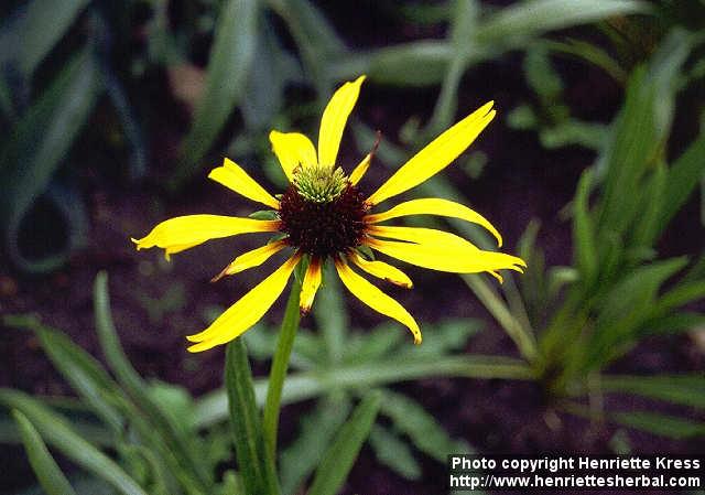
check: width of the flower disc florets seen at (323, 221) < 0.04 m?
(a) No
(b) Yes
b

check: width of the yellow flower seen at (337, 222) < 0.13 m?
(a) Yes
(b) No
a

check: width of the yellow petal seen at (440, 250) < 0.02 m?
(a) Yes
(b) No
a

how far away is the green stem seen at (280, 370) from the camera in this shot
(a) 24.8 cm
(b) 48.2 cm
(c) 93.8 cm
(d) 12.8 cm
a

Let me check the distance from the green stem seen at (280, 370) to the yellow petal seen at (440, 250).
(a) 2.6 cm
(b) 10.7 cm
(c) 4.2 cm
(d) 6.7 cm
c

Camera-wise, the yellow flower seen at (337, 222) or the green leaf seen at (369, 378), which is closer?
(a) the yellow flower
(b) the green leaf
a

